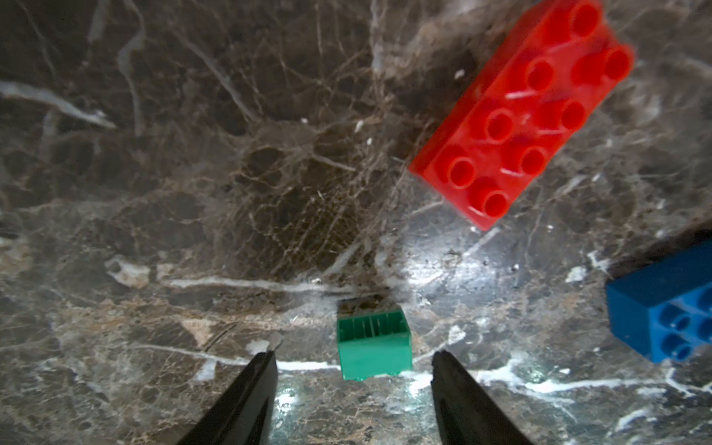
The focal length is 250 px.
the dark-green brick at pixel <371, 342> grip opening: 3.1 cm
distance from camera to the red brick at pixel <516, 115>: 7.8 cm
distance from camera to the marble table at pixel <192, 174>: 9.5 cm
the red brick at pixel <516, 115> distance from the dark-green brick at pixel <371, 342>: 9.3 cm
